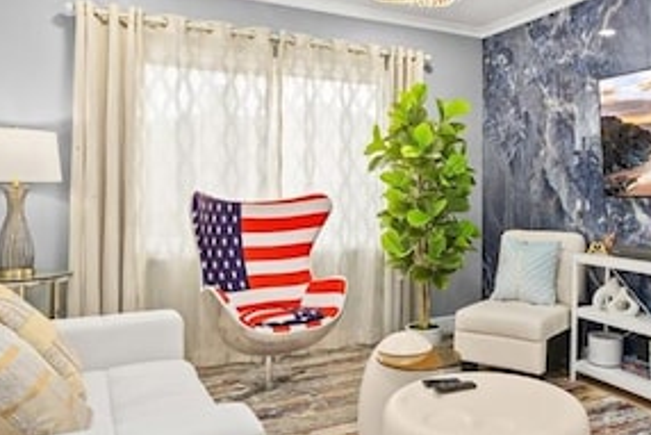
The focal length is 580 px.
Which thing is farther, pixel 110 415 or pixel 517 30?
pixel 517 30

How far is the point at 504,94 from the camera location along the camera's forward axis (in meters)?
4.61

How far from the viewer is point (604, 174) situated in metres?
3.47

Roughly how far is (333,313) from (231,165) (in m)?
1.30

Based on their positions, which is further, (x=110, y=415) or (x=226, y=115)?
(x=226, y=115)

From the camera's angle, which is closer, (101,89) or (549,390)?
(549,390)

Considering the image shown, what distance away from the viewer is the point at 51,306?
3.71 meters

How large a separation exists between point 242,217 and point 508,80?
2.39 m

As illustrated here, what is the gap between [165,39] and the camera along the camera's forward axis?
3.95 metres

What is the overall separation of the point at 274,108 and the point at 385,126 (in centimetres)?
86

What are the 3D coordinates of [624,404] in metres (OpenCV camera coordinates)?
(1.64, 1.03, 2.92)

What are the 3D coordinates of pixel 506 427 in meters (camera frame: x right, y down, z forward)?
(0.61, 0.70, 1.86)

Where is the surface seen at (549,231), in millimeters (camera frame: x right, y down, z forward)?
(1709, 105, 4100)

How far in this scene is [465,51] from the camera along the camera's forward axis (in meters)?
4.81

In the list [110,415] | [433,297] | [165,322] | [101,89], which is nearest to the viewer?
[110,415]

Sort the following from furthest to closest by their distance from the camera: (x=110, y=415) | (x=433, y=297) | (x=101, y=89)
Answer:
(x=433, y=297) > (x=101, y=89) > (x=110, y=415)

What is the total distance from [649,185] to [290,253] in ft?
7.68

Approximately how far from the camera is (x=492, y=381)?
88.1 inches

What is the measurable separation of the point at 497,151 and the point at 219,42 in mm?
2327

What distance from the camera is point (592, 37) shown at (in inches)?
143

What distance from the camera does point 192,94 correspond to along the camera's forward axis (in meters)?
4.02

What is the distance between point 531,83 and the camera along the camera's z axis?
4.27 m

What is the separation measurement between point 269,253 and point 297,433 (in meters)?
1.33
